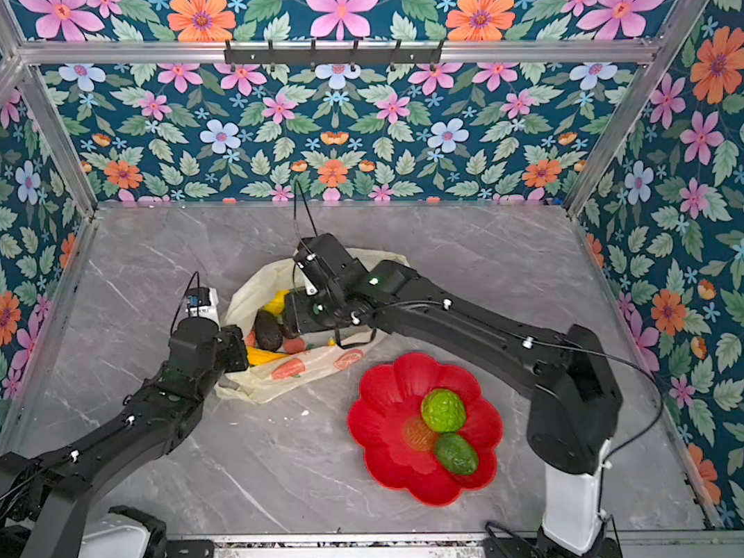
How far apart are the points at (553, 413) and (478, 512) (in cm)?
42.2
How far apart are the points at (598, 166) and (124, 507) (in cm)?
116.0
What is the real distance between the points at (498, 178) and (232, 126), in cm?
64.1
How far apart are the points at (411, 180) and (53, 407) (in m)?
0.90
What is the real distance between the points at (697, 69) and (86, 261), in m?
1.26
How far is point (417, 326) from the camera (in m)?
0.59
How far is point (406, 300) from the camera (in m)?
0.59
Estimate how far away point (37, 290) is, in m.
1.07
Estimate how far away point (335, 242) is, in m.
0.68
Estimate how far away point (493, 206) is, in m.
1.25
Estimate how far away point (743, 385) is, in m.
0.80
